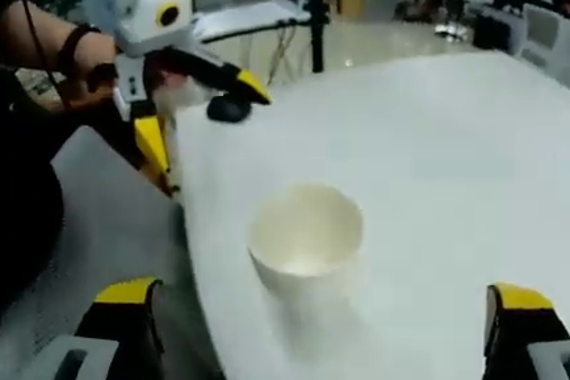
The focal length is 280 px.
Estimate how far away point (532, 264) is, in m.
0.240
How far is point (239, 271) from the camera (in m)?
0.260
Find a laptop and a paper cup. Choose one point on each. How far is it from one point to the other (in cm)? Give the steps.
Laptop: pixel (285, 8), depth ≈ 60.7 cm
Paper cup: pixel (305, 234), depth ≈ 17.5 cm
Offset across the image ≈ 43.3 cm
Depth offset = 60.7 − 17.5 = 43.2 cm
Total distance = √(offset across the image² + depth offset²) = √(43.3² + 43.2²) = 61.2 cm
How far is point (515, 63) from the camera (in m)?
0.837
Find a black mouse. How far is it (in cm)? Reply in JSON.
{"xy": [230, 109], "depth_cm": 48.3}
